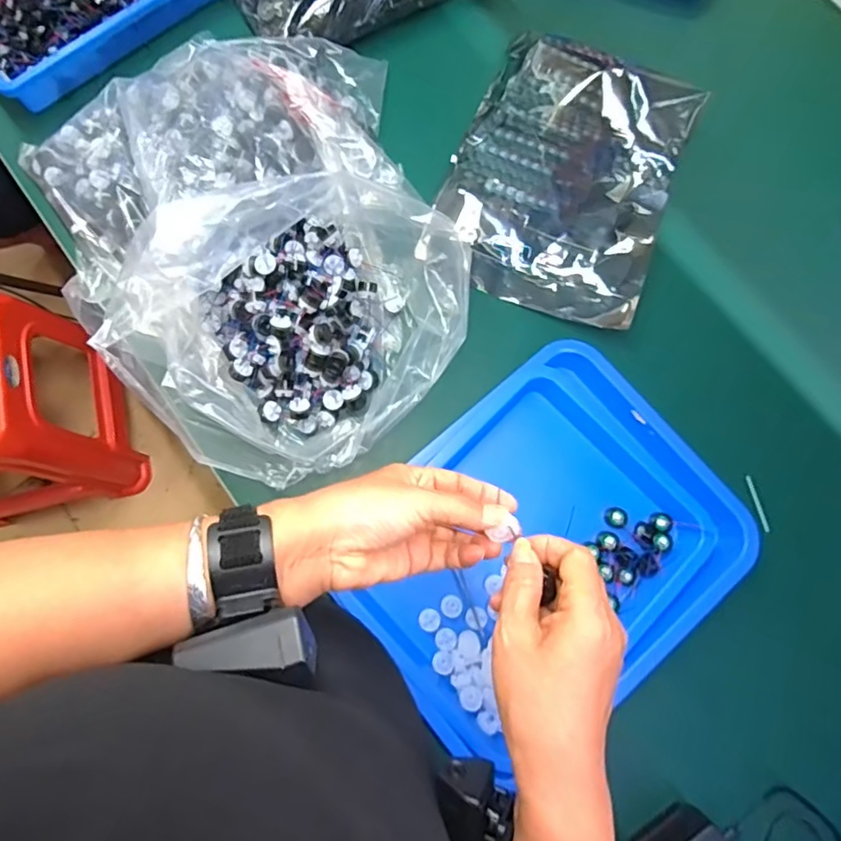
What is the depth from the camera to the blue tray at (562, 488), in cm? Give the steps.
Edge pixels: (417, 709), (693, 450)
True size across the line of sight ≈ 38.8 cm
Size in the image = sqrt((693 - 417)^2 + (709 - 450)^2) = 378 px
Focal length ≈ 560 px
Distance from the camera = focal length * true size / size in the image = 560 * 38.8 / 378 = 57.5 cm
